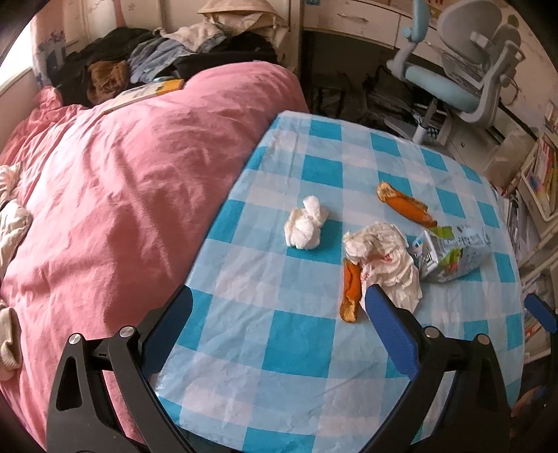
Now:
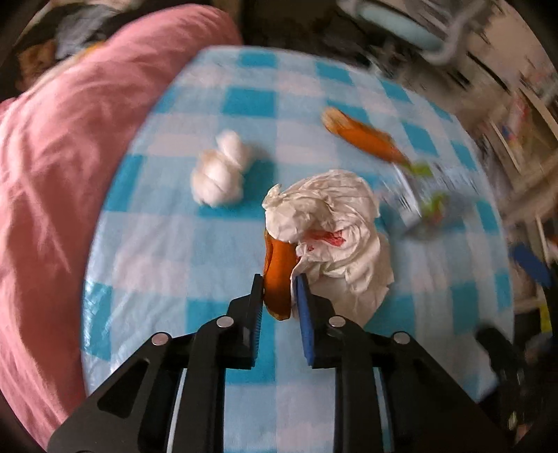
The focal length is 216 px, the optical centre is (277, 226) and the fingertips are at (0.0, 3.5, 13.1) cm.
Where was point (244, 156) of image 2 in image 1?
[321, 215]
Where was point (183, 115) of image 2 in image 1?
[271, 174]
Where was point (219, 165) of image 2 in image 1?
[306, 220]
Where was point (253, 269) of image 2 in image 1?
[324, 295]
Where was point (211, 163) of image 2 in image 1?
[299, 219]
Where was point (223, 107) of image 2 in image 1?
[301, 172]
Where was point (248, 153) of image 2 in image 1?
[323, 213]
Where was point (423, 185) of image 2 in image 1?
[444, 243]
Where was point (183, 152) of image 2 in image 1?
[274, 205]
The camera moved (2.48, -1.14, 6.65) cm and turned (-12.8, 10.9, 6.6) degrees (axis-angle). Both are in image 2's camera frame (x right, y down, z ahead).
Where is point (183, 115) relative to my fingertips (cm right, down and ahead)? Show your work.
Same point in image 1: (271, 174)
Lens distortion: too large to triangulate
Estimated depth: about 17.4 cm
Right of the camera: about -9.1 cm
Down from the camera: about -10.8 cm
From the fingertips = (right, down, depth) - fingertips = (-9.1, -10.8, 17.4) - (0.0, 3.5, 13.1) = (-9.1, -14.3, 4.3) cm
Between the fingers? no
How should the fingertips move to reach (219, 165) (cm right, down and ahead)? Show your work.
Same point in image 1: (306, 220)
Lens distortion: too large to triangulate
Estimated depth: about 13.9 cm
Right of the camera: about -4.0 cm
Down from the camera: about -4.2 cm
From the fingertips = (right, down, depth) - fingertips = (-4.0, -4.2, 13.9) - (0.0, 3.5, 13.1) = (-4.0, -7.7, 0.8) cm
Between the fingers? no
